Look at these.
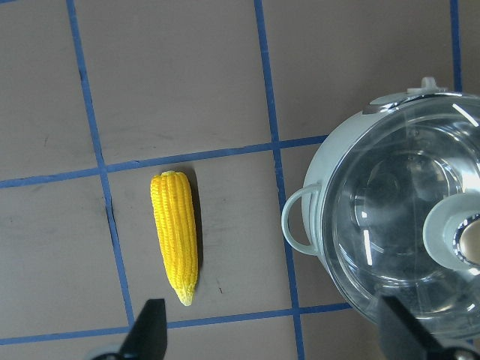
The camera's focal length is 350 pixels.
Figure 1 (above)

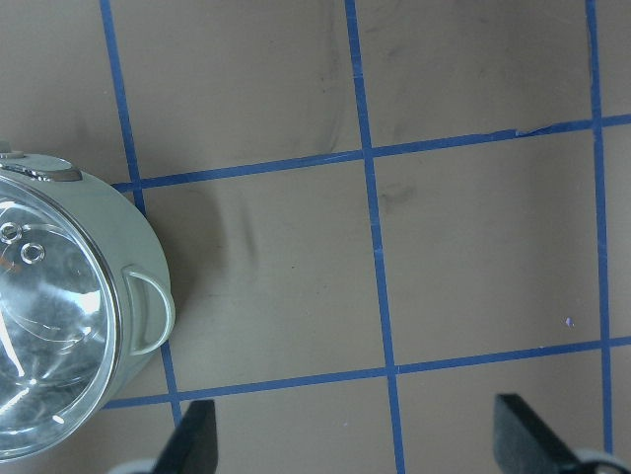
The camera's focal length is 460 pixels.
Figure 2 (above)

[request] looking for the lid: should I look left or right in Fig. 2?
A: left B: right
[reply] A: left
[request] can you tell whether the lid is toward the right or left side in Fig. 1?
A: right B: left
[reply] A: right
